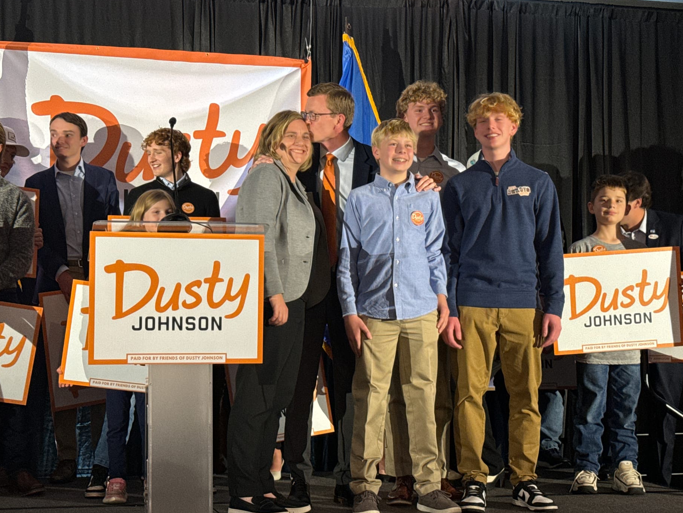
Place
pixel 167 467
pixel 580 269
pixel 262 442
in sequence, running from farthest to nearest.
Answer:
pixel 580 269
pixel 262 442
pixel 167 467

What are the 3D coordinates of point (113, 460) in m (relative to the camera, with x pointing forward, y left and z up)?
(3.41, 1.00, -0.89)

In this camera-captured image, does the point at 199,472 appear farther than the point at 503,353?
No

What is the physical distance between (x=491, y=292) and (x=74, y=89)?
250 cm

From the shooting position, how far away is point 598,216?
13.6 feet

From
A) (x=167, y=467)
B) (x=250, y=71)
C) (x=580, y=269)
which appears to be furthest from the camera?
(x=250, y=71)

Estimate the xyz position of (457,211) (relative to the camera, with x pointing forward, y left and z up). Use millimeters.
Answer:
(3506, -514, 197)

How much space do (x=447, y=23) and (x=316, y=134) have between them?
1.62 m

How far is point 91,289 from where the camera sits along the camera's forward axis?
251 centimetres

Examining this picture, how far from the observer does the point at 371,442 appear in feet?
10.4

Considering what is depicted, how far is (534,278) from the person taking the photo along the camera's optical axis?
3401 millimetres

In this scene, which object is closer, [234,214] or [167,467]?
[167,467]

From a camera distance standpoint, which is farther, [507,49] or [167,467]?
[507,49]

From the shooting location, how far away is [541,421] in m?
4.29

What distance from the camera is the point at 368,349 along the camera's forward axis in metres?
3.20

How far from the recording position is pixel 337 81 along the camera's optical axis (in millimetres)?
4662

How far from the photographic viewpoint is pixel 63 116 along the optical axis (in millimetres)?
4059

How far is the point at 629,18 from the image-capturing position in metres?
5.17

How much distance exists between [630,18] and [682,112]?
70 cm

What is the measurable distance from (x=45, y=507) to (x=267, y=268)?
141cm

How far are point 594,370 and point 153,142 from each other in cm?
244

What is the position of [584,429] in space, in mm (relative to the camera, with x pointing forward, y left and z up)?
(3737, -1149, -817)

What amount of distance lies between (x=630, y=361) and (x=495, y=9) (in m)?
2.38
